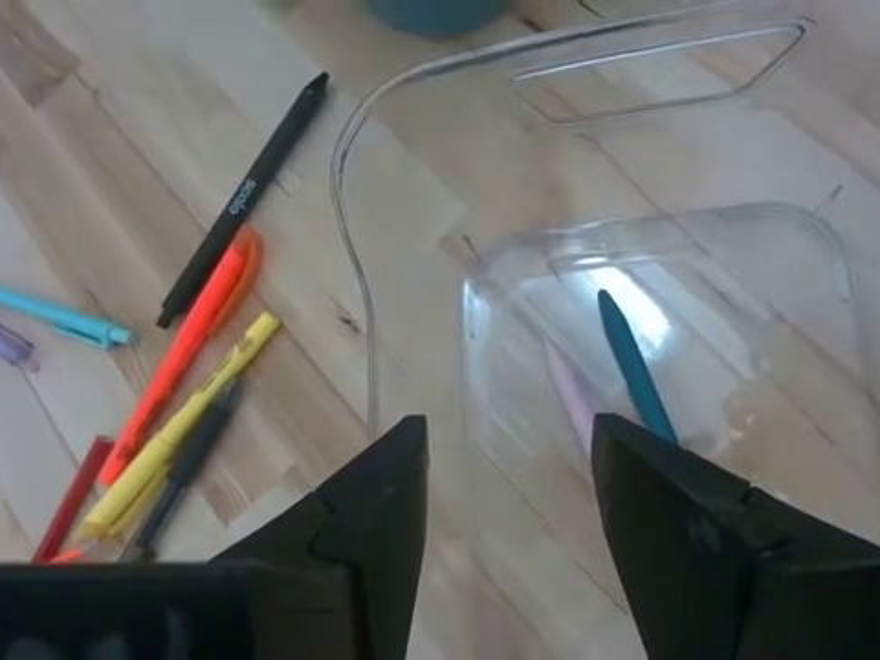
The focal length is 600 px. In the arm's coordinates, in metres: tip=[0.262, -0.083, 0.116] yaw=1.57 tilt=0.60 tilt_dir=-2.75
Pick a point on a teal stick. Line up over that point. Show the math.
Teal stick: at (631, 367)
Spot straight below the gripper: (564, 443)
Offset right in the picture ≈ 0.027 m
Offset up in the picture ≈ 0.029 m
Picture right, in the arm's axes = (cos(yaw), sin(yaw)) = (cos(1.57), sin(1.57)) = (0.001, 1.000)
Picture up, in the arm's axes = (-sin(yaw), cos(yaw)) = (-1.000, 0.001)
Move = offset right × picture right + offset up × picture up = 0.027 × (0.001, 1.000) + 0.029 × (-1.000, 0.001) = (-0.029, 0.027) m
Goal = tip + move = (0.262, -0.083) + (-0.029, 0.027) = (0.233, -0.056) m
Distance to move = √((-0.029)² + 0.027²) = 0.040 m
Already lined up (within 0.02 m)? 0.040 ≥ 0.02, so no
